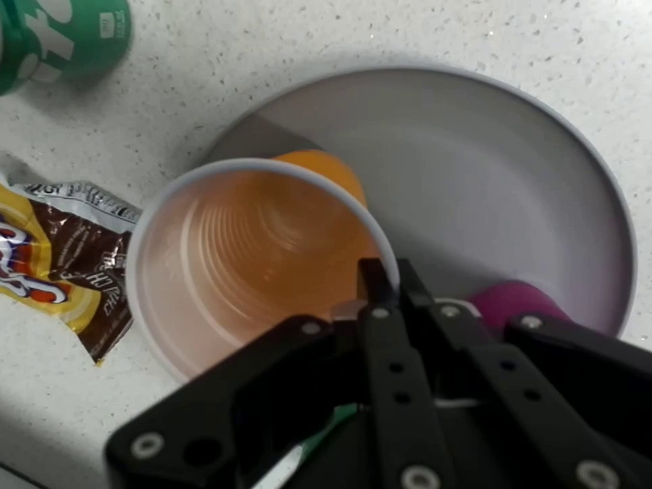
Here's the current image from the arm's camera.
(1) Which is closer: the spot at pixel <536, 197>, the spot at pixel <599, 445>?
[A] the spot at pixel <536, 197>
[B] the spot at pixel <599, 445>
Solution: B
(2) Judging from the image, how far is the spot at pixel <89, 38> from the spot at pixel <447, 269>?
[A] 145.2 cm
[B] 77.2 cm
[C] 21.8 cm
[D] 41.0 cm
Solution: C
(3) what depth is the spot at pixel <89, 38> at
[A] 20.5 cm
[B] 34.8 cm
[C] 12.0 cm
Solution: A
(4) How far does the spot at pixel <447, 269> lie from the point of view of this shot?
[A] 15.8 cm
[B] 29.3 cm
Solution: B
